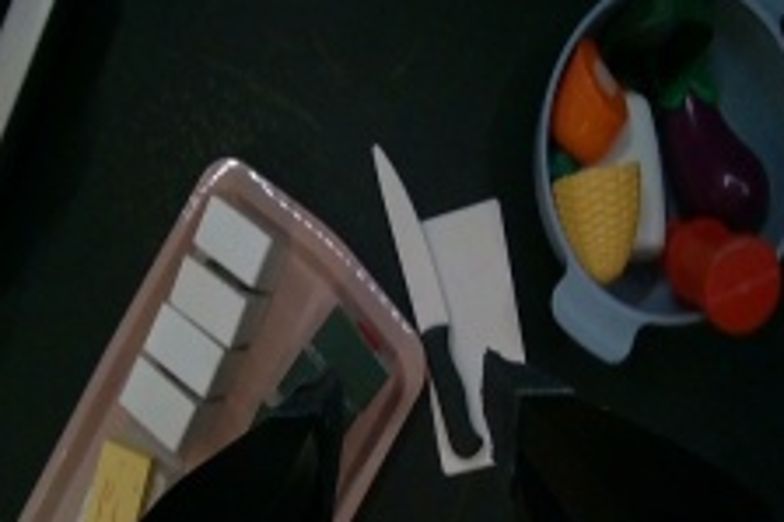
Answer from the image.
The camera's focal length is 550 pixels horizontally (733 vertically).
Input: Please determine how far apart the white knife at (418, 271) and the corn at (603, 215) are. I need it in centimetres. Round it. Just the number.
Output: 10
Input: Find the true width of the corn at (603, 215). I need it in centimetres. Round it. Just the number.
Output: 3
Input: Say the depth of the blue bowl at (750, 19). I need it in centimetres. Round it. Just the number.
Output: 24
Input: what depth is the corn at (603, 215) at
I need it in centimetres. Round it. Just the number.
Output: 23
